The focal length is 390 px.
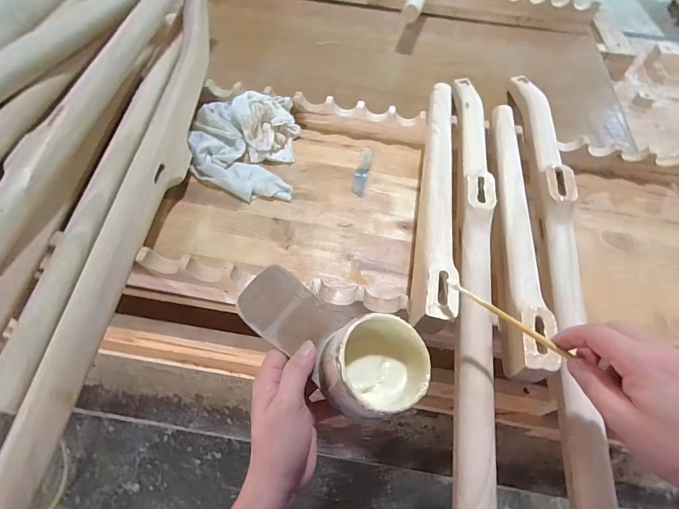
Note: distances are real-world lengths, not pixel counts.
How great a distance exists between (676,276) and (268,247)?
0.54 m

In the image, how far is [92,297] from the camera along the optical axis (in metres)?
0.38

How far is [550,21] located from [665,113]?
1.318ft

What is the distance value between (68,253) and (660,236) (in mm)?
752

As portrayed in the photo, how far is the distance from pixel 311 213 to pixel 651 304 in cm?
45.2

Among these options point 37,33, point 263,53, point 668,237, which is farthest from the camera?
point 263,53

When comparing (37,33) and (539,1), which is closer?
(37,33)

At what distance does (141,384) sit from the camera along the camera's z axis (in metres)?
0.60

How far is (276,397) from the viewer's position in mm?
304

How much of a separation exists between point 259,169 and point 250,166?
14mm

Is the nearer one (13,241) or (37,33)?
(13,241)

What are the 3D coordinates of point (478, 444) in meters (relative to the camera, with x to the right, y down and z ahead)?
(0.119, 0.162, 0.334)

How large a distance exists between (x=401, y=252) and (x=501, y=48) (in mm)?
604

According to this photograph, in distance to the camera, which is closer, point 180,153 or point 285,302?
point 285,302

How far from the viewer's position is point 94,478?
1138 mm

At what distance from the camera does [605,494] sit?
0.32m

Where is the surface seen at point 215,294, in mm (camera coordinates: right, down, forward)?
(-155, 50, 487)

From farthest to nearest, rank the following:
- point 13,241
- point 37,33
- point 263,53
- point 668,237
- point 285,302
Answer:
1. point 263,53
2. point 668,237
3. point 37,33
4. point 13,241
5. point 285,302

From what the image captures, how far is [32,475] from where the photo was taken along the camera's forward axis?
0.31 m

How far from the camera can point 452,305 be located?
37.0cm

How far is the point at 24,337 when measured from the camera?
353 millimetres

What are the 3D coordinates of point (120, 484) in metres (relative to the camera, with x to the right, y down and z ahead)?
(-0.636, 0.667, 1.133)

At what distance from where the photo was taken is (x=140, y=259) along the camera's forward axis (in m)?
0.44
